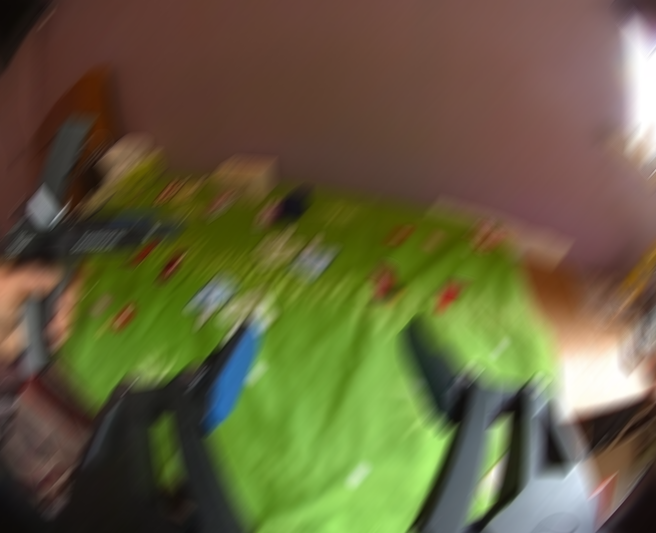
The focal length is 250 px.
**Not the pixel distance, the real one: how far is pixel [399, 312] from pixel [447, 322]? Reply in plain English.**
The direct distance between pixel [399, 312] and pixel [447, 322] works out to 0.048 m.

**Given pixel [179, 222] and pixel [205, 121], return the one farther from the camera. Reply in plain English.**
Between pixel [179, 222] and pixel [205, 121], the one lying at greater depth is pixel [205, 121].

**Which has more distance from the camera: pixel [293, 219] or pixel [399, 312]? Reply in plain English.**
Between pixel [399, 312] and pixel [293, 219], the more distant from the lens is pixel [293, 219].

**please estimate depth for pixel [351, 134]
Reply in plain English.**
Measured from the camera, pixel [351, 134] is 0.355 m away.

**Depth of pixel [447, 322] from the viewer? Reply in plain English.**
Seen from the camera, pixel [447, 322] lies at a depth of 0.218 m.

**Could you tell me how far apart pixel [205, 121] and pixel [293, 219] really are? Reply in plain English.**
From pixel [205, 121] to pixel [293, 219] it is 0.291 m.

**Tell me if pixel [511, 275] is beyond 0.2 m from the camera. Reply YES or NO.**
YES

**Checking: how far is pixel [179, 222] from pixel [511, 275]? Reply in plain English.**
In the real scene, pixel [179, 222] and pixel [511, 275] are separated by 0.385 m, point to point.

